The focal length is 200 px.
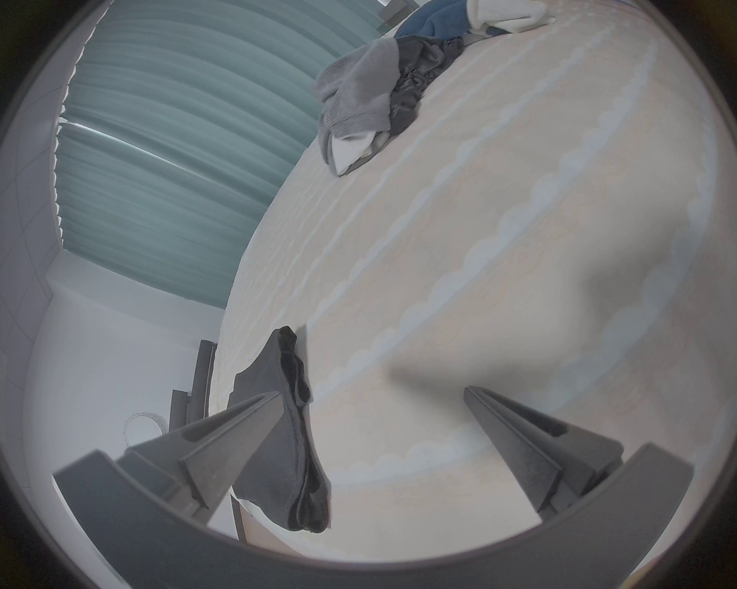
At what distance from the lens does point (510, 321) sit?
0.082 m

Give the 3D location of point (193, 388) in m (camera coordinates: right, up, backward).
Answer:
(-1.852, -0.991, -1.572)

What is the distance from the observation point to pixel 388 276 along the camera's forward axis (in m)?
0.152

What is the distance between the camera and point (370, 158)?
0.819ft

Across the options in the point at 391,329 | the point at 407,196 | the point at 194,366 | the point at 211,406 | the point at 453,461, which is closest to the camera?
the point at 453,461

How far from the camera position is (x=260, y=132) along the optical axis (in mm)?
1011

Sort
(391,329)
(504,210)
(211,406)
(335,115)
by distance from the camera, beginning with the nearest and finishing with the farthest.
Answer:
(504,210) → (391,329) → (335,115) → (211,406)

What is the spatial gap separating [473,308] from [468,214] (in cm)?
6.2

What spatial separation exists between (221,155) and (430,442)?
179.2 cm

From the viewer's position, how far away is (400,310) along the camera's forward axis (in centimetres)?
13.4

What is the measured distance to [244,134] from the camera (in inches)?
38.88

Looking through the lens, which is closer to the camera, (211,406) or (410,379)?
(410,379)

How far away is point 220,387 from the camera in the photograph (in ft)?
1.943

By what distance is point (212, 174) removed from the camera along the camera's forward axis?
1110 mm

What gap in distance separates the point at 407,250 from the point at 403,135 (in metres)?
0.178

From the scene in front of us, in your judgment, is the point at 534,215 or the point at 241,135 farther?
the point at 241,135

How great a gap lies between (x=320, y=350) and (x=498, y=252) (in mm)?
170

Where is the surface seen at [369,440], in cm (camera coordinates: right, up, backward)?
(0.1, -9.8, -11.7)

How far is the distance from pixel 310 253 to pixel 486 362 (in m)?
0.261

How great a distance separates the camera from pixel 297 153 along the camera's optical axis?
1207 millimetres

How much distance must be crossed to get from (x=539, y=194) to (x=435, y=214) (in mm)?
71

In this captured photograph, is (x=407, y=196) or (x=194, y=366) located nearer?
(x=407, y=196)

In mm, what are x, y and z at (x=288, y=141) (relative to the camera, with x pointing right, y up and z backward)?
(-556, 1070, -1120)
